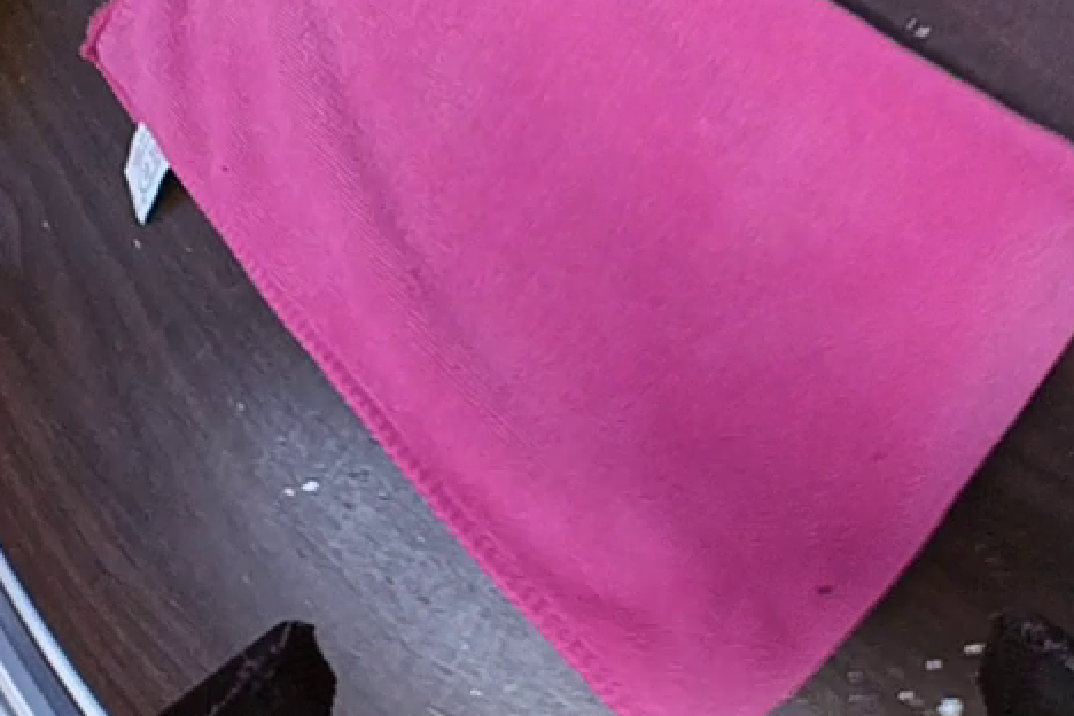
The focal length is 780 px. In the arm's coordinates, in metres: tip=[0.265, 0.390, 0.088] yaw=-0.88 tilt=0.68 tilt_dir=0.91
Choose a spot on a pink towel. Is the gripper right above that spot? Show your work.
Pink towel: at (685, 281)
Where the gripper would land: (711, 594)
Error right in the image ≈ -0.004 m
Error up in the image ≈ 0.067 m
Image right, in the arm's axes = (cos(yaw), sin(yaw)) = (cos(-0.88), sin(-0.88)) = (0.637, -0.771)
Image up, in the arm's axes = (-sin(yaw), cos(yaw)) = (0.771, 0.637)
Move = error right · image right + error up · image up = -0.004 · (0.637, -0.771) + 0.067 · (0.771, 0.637) = (0.049, 0.046) m
New position = tip + move = (0.265, 0.390) + (0.049, 0.046) = (0.314, 0.436) m
Distance to move = √(0.049² + 0.046²) = 0.067 m
Lined up (within 0.02 m)? 0.067 ≥ 0.02, so no
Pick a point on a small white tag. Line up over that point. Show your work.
Small white tag: at (148, 166)
Where the gripper would land: (711, 594)
Error right in the image ≈ -0.176 m
Error up in the image ≈ 0.115 m
Image right, in the arm's axes = (cos(yaw), sin(yaw)) = (cos(-0.88), sin(-0.88)) = (0.637, -0.771)
Image up, in the arm's axes = (-sin(yaw), cos(yaw)) = (0.771, 0.637)
Move = error right · image right + error up · image up = -0.176 · (0.637, -0.771) + 0.115 · (0.771, 0.637) = (-0.023, 0.209) m
New position = tip + move = (0.265, 0.390) + (-0.023, 0.209) = (0.242, 0.599) m
Distance to move = √((-0.023)² + 0.209²) = 0.210 m
Lined up before the move (within 0.02 m)? 0.210 ≥ 0.02, so no
